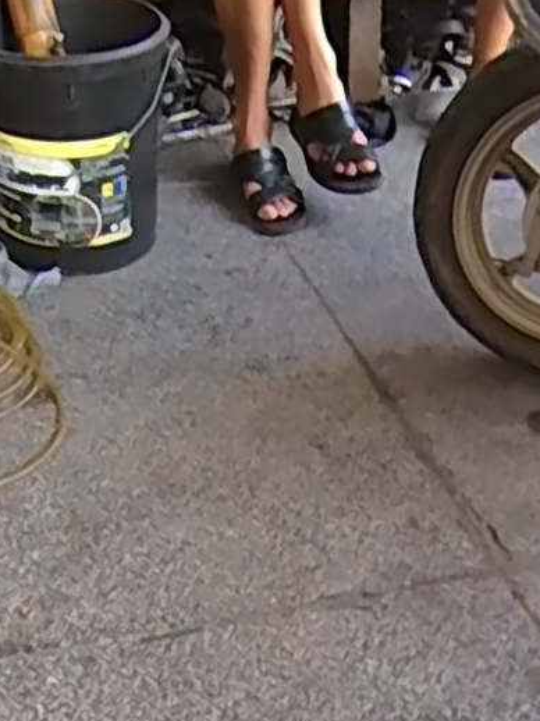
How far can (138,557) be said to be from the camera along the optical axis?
1039mm

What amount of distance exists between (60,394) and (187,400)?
6.72 inches

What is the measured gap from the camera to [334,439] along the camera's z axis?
4.034 ft

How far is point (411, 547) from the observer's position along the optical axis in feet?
3.523

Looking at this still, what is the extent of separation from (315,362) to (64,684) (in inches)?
24.50

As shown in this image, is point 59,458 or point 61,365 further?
point 61,365

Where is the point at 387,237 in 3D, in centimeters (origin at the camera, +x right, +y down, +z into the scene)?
(20.7, -21.6, 173.1)

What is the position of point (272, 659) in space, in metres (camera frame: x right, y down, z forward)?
(0.002, 0.299, 0.942)

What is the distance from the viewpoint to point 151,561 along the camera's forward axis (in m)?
1.035

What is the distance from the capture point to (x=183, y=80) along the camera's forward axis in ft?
6.740

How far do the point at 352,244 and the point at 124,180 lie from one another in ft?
1.370

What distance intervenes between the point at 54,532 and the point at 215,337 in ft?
1.486

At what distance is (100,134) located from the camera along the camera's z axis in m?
1.468

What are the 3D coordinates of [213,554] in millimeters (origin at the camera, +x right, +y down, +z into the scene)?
(-63, 216, 1050)

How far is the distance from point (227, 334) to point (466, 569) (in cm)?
54.3

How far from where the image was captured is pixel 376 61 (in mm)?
2156

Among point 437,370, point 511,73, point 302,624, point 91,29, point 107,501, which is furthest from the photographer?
point 91,29

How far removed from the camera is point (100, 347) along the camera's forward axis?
54.67 inches

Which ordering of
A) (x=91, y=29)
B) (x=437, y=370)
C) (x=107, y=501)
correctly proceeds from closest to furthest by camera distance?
(x=107, y=501) → (x=437, y=370) → (x=91, y=29)

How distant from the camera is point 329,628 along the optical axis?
973 mm

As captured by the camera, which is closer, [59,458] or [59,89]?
[59,458]

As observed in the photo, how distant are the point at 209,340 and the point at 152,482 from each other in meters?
0.328

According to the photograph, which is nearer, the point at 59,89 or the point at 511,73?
the point at 511,73
